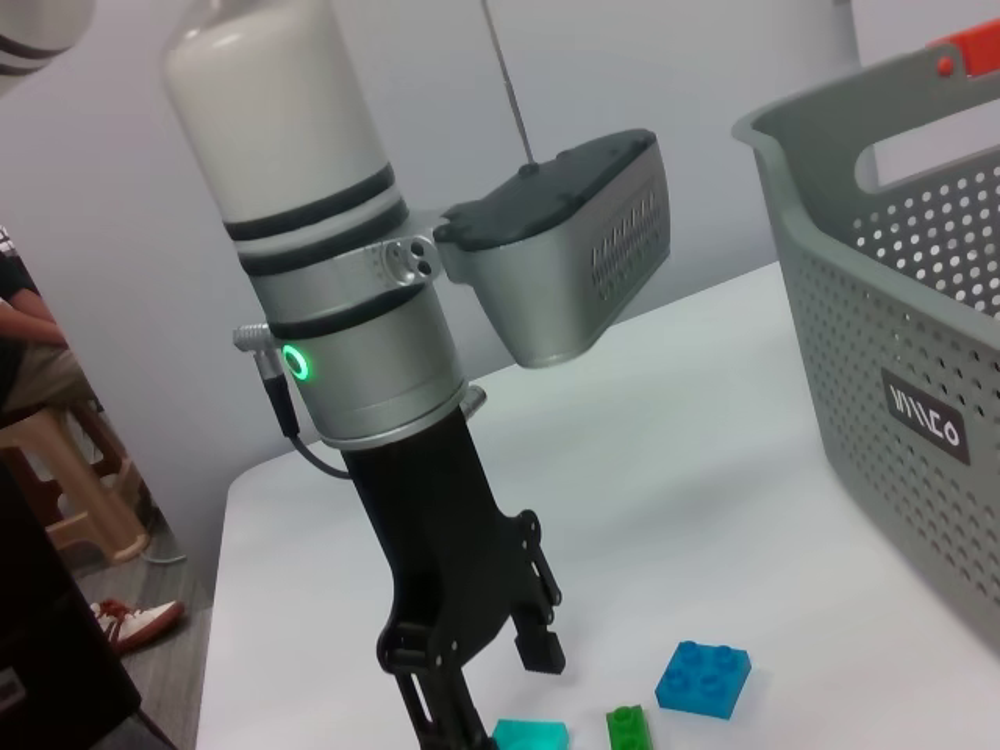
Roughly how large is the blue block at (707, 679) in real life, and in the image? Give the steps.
True span ≈ 3.4 cm
Opposite edges: (665, 672), (743, 685)
Span in pixels = √((743 − 665)² + (685 − 672)²) = 79 px
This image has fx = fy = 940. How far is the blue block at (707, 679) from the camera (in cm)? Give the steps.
Depth = focal length × true span ÷ span in pixels = 940 × 3.4 ÷ 79 = 40.5 cm
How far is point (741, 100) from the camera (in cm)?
79.6
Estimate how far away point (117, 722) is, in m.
0.71
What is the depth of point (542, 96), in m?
0.77
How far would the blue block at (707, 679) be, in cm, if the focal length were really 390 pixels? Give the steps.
Depth = focal length × true span ÷ span in pixels = 390 × 3.4 ÷ 79 = 16.8 cm
